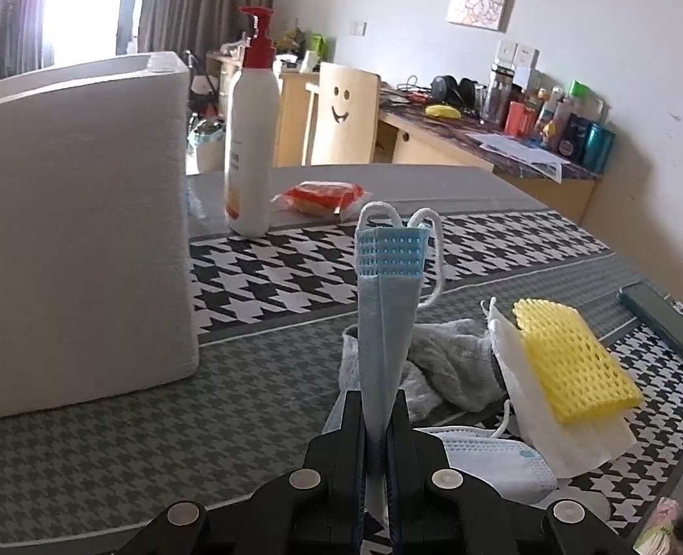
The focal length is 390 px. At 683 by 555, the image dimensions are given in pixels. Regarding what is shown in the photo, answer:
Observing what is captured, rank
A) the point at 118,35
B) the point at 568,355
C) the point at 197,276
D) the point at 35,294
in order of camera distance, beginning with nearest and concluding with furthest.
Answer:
the point at 35,294, the point at 568,355, the point at 197,276, the point at 118,35

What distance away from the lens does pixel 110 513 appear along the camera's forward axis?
0.440 ft

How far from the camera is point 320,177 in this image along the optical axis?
1.630 feet

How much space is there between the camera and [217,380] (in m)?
0.212

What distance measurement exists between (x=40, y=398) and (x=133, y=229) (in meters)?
0.117

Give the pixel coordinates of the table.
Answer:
[49,461]

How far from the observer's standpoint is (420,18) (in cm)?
155.7

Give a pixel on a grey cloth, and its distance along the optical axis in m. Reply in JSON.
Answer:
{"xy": [451, 363], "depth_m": 0.224}

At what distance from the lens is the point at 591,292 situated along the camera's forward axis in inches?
14.29

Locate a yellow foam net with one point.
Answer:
(572,363)

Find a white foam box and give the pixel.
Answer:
(32,245)

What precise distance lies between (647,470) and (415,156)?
0.908 m

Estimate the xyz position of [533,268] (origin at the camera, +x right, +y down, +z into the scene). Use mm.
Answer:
(203, -12, 382)

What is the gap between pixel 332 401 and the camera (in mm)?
212

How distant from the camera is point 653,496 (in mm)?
161

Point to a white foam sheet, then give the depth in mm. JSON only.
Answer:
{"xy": [556, 430], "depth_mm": 199}

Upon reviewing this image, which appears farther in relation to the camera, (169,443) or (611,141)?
(611,141)

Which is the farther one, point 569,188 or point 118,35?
point 118,35

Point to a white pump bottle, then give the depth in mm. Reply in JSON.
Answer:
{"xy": [248, 136], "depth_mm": 299}

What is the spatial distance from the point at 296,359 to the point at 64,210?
15.7 cm

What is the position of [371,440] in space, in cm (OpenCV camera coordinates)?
(0.7, 4.2, 9.6)

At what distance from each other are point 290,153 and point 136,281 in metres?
1.818

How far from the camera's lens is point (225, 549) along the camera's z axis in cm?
6.2
